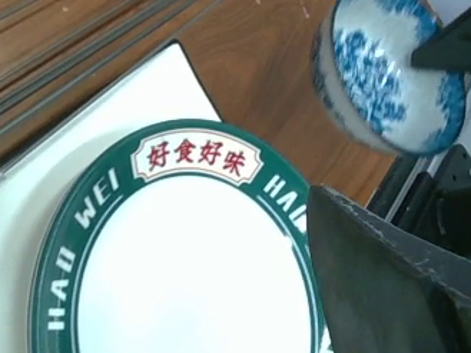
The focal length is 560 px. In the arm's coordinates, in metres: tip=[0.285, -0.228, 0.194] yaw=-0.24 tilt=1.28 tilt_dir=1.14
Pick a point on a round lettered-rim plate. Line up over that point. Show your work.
Round lettered-rim plate: at (178, 325)
Where the gripper would land: (6, 242)
Error right in the image ≈ 0.092 m
Error up in the image ≈ -0.033 m
Image right, in the arm's axes = (cos(yaw), sin(yaw)) = (cos(-0.24), sin(-0.24)) = (0.971, -0.238)
Image up, in the arm's axes = (-sin(yaw), cos(yaw)) = (0.238, 0.971)
Move = error right * image right + error up * image up = 0.092 * (0.971, -0.238) + (-0.033) * (0.238, 0.971) = (0.081, -0.054) m
Goal = tip + move = (0.285, -0.228) + (0.081, -0.054) = (0.366, -0.282) m
Distance to move = sqrt(0.081^2 + (-0.054)^2) = 0.097 m
Lined up already (within 0.02 m)? 0.097 >= 0.02, so no
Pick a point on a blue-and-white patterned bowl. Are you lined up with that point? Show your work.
Blue-and-white patterned bowl: at (397, 107)
Where the gripper would land: (6, 242)
Error right in the image ≈ 0.242 m
Error up in the image ≈ 0.100 m
Image right, in the arm's axes = (cos(yaw), sin(yaw)) = (cos(-0.24), sin(-0.24)) = (0.971, -0.238)
Image up, in the arm's axes = (-sin(yaw), cos(yaw)) = (0.238, 0.971)
Move = error right * image right + error up * image up = 0.242 * (0.971, -0.238) + 0.100 * (0.238, 0.971) = (0.259, 0.040) m
Goal = tip + move = (0.285, -0.228) + (0.259, 0.040) = (0.544, -0.188) m
Distance to move = sqrt(0.259^2 + 0.040^2) = 0.262 m
Lined up (within 0.02 m)? 0.262 >= 0.02, so no
